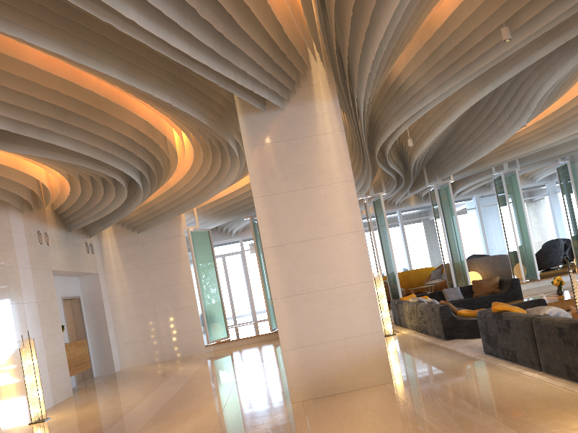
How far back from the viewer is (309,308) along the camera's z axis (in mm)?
7630

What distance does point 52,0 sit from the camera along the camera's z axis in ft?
16.4

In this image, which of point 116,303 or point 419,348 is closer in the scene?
point 419,348

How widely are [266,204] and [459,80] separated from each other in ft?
9.50

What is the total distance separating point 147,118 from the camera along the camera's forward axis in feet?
28.9

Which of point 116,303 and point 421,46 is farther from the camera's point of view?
point 116,303

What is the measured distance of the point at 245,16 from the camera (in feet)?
19.9

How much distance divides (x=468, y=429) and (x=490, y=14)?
421 cm

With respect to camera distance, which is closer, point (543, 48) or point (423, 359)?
point (543, 48)

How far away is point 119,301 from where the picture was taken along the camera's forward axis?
17.3m

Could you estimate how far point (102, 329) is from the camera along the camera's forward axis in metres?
16.6

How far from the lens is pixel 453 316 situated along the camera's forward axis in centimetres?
1014

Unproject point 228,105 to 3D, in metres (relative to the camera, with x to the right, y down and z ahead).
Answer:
(-0.78, -1.44, 8.43)

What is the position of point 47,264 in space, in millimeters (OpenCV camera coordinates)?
(-4875, 975, 13129)

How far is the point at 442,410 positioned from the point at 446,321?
4.60 metres

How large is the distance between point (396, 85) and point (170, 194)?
6.87 metres

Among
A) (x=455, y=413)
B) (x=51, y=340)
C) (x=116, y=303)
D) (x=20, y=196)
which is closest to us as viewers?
(x=455, y=413)

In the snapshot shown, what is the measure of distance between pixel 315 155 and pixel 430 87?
2.00 metres

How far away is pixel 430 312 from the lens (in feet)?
35.4

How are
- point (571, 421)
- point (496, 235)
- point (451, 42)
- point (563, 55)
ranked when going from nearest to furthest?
point (571, 421)
point (451, 42)
point (563, 55)
point (496, 235)

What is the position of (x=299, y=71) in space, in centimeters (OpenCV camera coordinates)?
(13, -178, 795)

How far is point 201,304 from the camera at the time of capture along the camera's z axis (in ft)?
57.1

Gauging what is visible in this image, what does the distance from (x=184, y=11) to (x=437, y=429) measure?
4.01m
